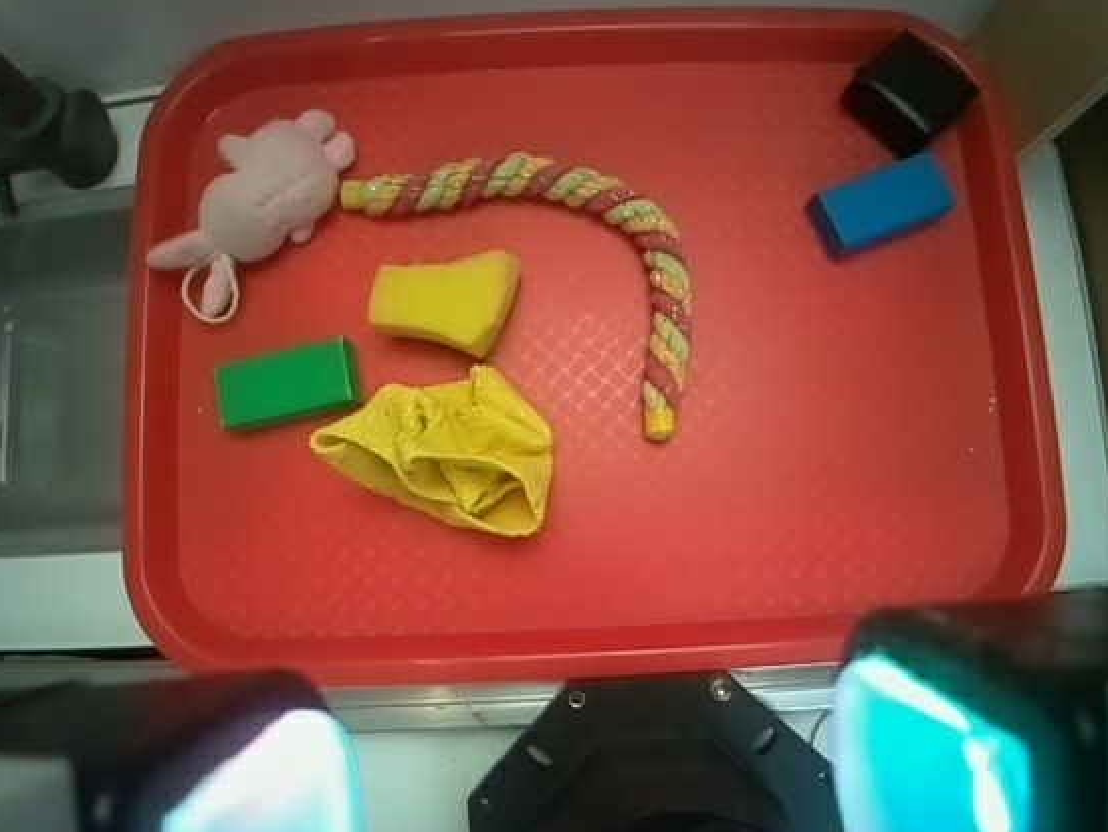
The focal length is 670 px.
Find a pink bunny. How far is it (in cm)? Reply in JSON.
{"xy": [265, 184], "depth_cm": 27.0}
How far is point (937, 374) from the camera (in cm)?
30.2
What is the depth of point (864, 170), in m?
0.308
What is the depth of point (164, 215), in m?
0.291
